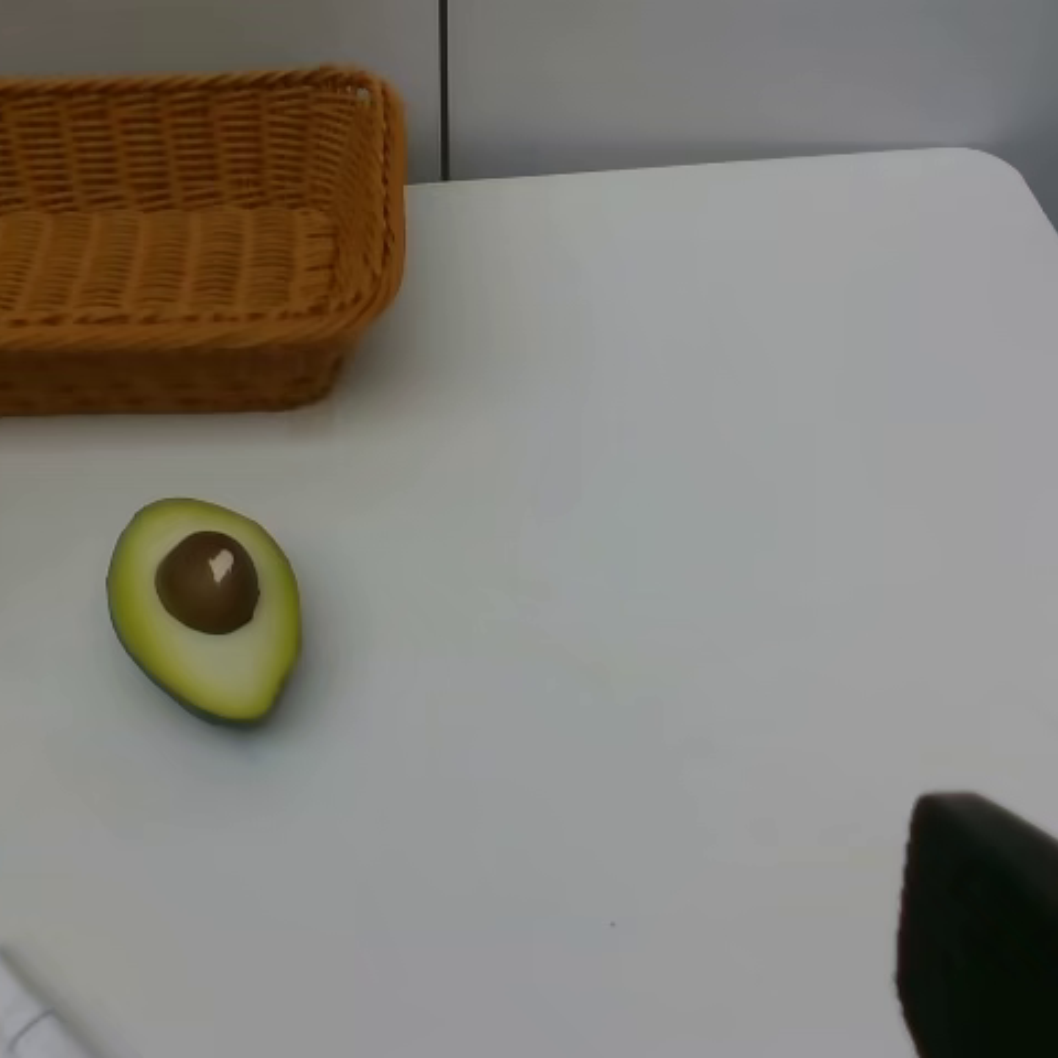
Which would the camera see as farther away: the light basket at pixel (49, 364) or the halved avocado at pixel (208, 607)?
The light basket.
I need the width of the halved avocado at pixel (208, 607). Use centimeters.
7.3 centimeters.
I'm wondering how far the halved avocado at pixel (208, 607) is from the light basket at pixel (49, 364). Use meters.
0.148 meters.
